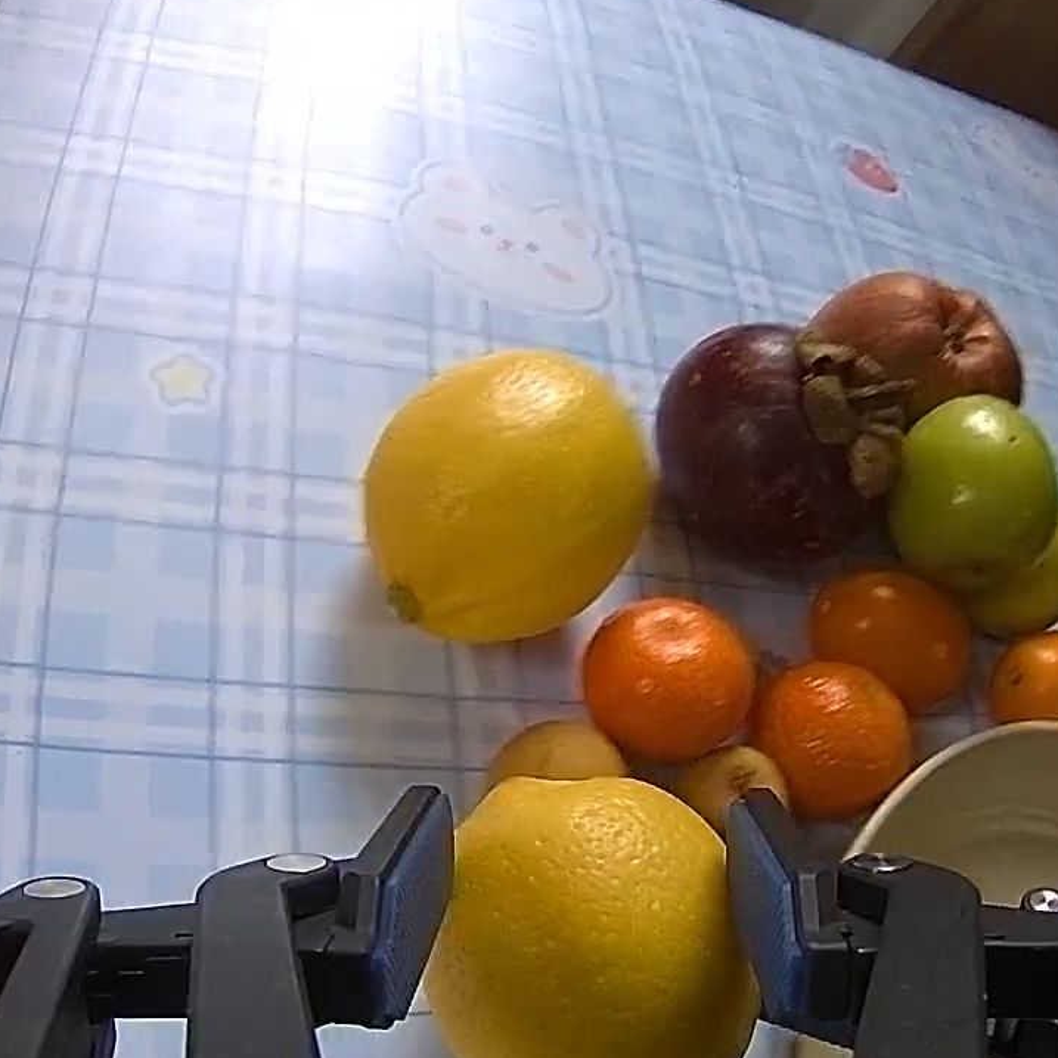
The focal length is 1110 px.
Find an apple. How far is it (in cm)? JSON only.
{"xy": [971, 509], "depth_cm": 25.2}
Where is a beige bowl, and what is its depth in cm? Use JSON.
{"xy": [1045, 803], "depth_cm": 26.4}
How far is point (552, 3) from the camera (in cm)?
33.6
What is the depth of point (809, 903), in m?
0.106
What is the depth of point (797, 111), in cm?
37.2
